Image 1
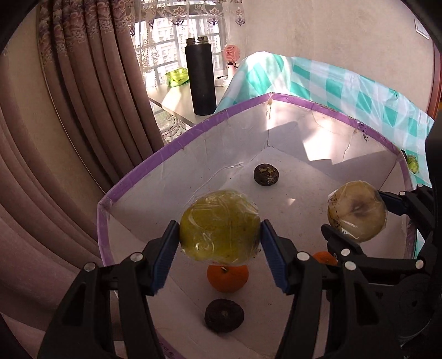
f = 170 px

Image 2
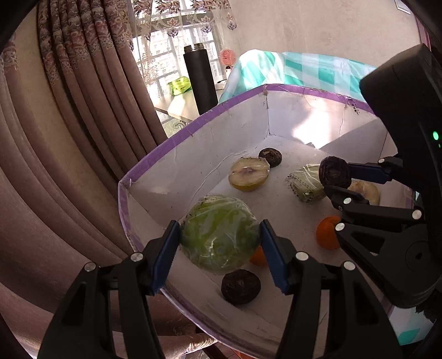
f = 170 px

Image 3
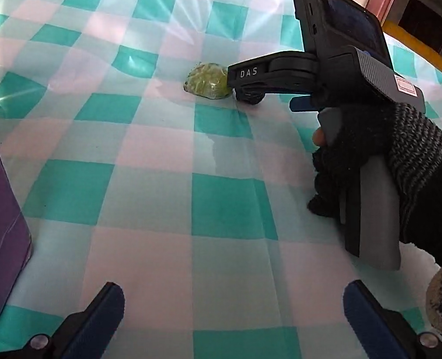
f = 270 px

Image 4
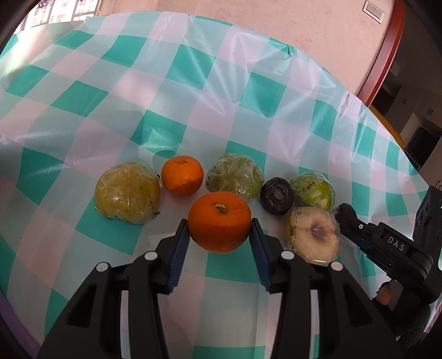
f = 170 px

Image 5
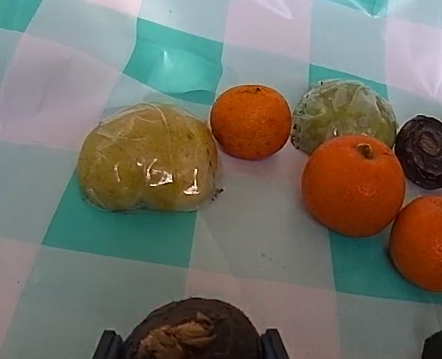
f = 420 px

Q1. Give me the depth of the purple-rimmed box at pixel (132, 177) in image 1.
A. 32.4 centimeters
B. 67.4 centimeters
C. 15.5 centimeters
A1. C

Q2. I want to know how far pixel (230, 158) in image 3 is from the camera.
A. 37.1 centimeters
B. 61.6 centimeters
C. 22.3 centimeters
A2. C

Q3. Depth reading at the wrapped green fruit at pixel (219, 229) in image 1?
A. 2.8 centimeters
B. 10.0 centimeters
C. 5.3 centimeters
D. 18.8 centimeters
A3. B

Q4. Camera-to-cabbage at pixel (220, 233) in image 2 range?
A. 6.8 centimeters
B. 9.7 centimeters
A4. B

